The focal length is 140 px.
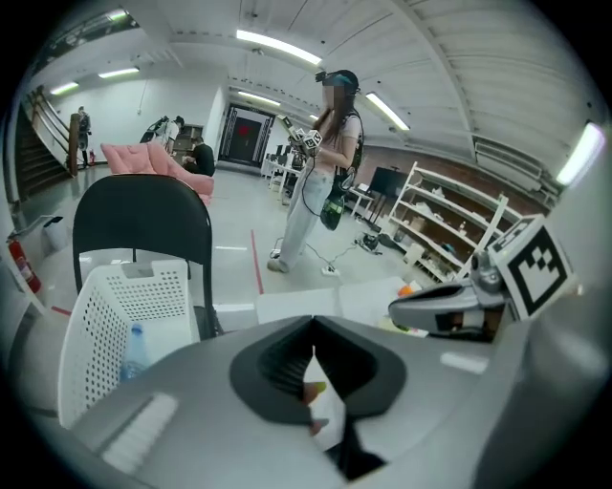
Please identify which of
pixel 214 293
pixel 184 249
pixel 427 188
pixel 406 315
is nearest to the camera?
pixel 406 315

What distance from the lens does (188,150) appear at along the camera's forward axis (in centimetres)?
225.5

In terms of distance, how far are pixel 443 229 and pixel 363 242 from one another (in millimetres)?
1934

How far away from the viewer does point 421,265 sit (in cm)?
262.9

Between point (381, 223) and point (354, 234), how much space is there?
4.942ft

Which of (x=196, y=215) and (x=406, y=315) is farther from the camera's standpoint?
(x=196, y=215)

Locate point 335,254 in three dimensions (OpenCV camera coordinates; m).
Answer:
(0.328, 0.139, 1.874)

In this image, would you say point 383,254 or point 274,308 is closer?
point 274,308

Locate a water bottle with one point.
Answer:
[136,349]

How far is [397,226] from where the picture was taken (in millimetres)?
3146

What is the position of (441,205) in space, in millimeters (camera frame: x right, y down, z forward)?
(2941, -861, 2517)

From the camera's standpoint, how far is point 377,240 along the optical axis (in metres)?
2.525

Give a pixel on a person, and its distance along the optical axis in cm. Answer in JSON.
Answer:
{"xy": [316, 172], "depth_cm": 90.8}

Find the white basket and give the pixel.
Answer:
(105, 306)

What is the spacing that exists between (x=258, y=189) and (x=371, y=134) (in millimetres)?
4224

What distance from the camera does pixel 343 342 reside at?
68 millimetres

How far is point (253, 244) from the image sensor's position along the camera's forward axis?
4.796 feet

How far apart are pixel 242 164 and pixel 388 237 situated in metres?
6.067

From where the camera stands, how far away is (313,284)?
126.4 centimetres

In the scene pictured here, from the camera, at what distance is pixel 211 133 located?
9.121 ft
